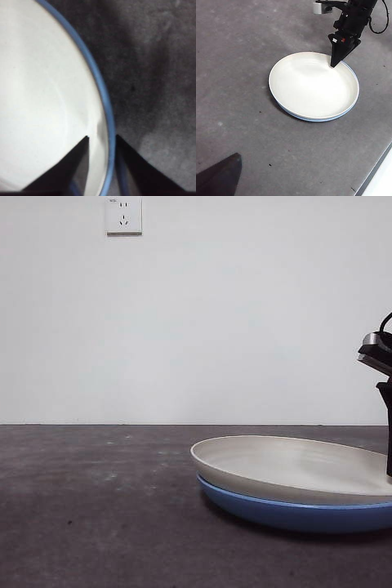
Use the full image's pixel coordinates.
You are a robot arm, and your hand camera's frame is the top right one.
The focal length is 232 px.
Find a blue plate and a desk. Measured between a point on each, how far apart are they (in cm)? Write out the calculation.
Blue plate: pixel (315, 119), depth ~ 48.8 cm
Desk: pixel (222, 55), depth ~ 58.0 cm
Offset in the image plane ~ 28.0 cm
Depth offset = 58.0 - 48.8 = 9.2 cm
Distance = sqrt(offset in the image plane**2 + depth offset**2) = sqrt(28.0**2 + 9.2**2) = 29.5 cm
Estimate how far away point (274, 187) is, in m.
0.409
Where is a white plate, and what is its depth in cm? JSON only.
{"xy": [311, 84], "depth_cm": 54.8}
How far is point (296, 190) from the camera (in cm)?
41.1
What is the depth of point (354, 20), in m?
0.494
